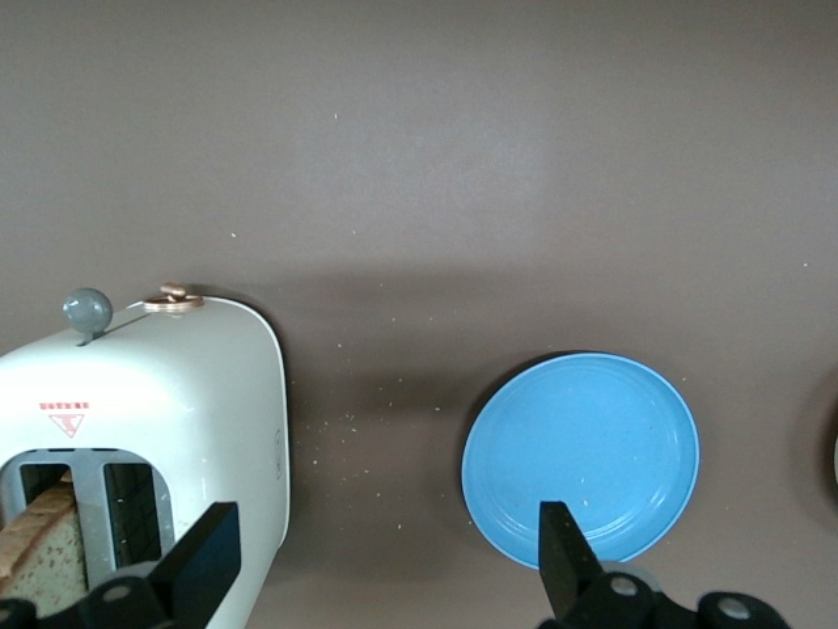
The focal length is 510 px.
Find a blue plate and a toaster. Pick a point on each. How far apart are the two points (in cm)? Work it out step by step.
Blue plate: at (585, 431), depth ≈ 43.2 cm
Toaster: at (155, 400), depth ≈ 25.5 cm
Offset across the image ≈ 28.0 cm
Depth offset = 43.2 − 25.5 = 17.7 cm
Straight-line distance = √(offset across the image² + depth offset²) = √(28.0² + 17.7²) = 33.1 cm
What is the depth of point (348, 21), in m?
0.368
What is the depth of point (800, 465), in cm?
45.1
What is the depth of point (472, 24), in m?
0.371
